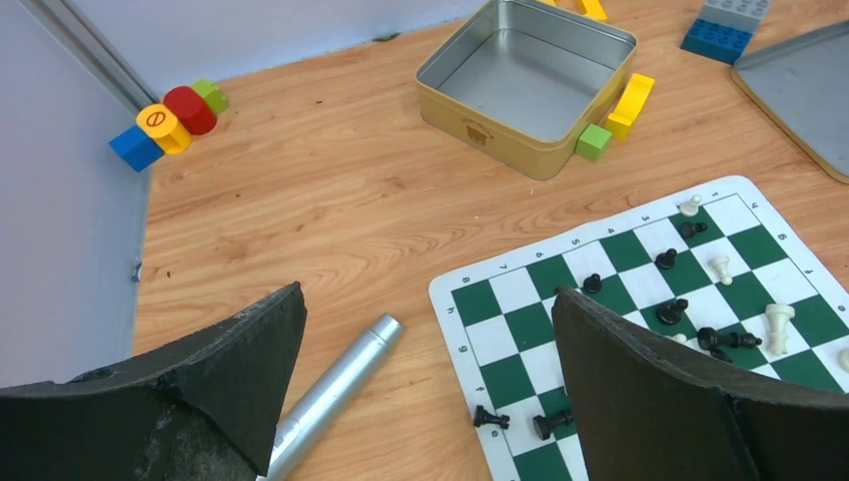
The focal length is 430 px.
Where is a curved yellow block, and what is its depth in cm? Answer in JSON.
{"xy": [160, 124], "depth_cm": 51.0}
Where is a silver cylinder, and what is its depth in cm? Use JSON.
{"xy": [310, 416], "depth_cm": 33.9}
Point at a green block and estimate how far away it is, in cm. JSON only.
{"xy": [594, 140], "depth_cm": 43.9}
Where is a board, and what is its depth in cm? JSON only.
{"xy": [491, 296], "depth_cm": 40.0}
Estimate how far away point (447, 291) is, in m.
0.408
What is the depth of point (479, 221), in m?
0.439
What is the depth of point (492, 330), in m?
0.385
